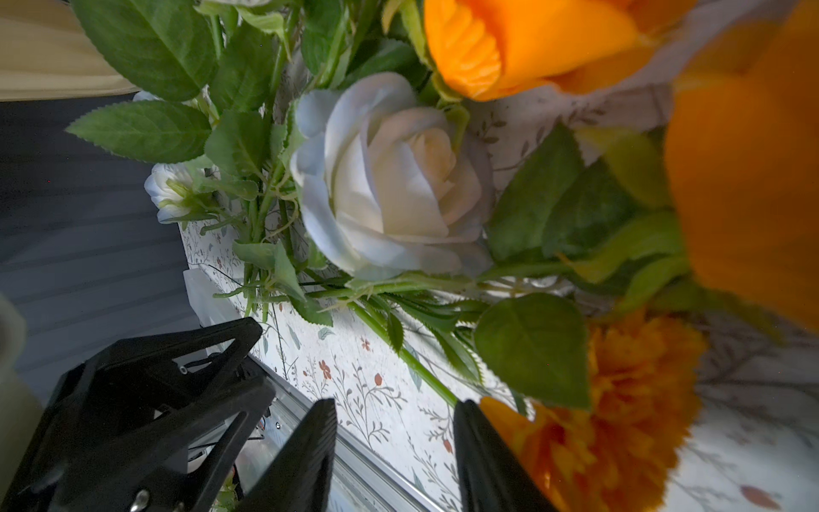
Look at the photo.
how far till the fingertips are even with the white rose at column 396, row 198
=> 22mm forward.
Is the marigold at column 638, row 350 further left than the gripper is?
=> No
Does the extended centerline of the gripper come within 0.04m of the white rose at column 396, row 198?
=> No
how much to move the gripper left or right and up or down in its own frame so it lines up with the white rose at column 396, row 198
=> 1mm left, 62mm up.
